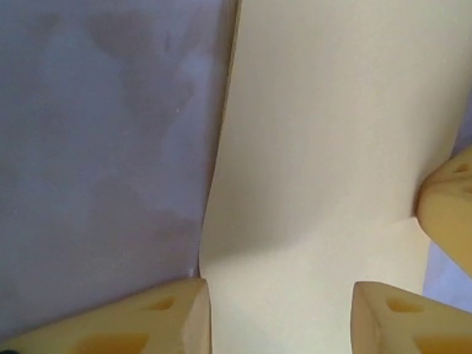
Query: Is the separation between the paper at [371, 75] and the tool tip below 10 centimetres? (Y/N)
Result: Y.
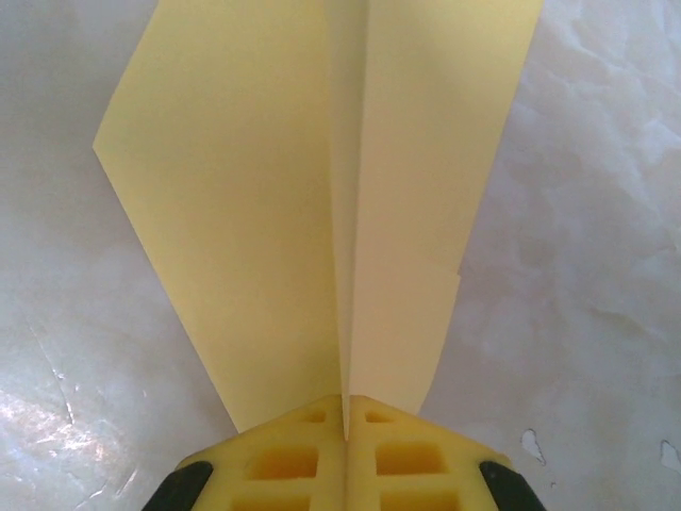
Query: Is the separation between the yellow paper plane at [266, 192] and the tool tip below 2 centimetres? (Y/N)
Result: N.
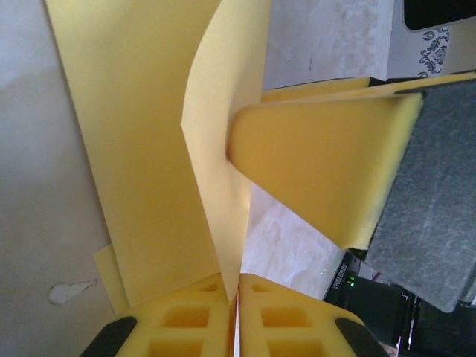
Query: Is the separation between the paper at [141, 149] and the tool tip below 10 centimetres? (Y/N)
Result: Y.
